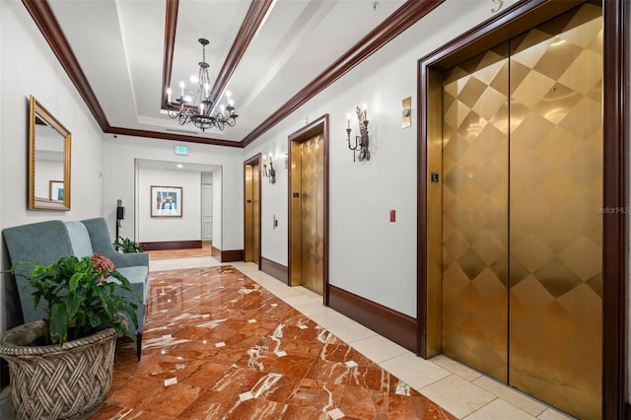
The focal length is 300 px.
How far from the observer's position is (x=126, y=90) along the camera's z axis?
4.70m

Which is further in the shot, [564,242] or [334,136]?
[334,136]

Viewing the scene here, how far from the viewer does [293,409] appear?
77.8 inches

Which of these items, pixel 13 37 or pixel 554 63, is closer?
pixel 554 63

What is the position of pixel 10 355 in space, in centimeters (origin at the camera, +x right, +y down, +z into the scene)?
(-172, 82, 170)

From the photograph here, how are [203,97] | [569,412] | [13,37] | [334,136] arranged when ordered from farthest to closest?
[203,97], [334,136], [13,37], [569,412]

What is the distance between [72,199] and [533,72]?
542 centimetres

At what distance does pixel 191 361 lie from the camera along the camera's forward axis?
2.62 meters

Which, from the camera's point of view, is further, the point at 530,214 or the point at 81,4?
the point at 81,4

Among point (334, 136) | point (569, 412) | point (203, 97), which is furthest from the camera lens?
point (203, 97)

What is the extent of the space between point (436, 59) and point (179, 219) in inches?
407

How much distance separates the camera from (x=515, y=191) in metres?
2.23

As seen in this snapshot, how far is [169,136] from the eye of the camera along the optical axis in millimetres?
7227

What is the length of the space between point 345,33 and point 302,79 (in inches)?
47.5

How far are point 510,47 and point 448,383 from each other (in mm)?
2574

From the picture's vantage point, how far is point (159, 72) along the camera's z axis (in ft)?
15.0

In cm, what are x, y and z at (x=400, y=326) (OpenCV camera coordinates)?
(83, 113, 292)

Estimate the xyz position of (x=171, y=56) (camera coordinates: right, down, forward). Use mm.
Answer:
(-1962, -2083, 4098)

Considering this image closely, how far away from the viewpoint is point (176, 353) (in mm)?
2773

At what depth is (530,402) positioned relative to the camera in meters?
2.05

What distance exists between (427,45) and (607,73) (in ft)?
4.68

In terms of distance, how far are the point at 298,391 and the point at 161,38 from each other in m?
4.12

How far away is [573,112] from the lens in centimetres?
192
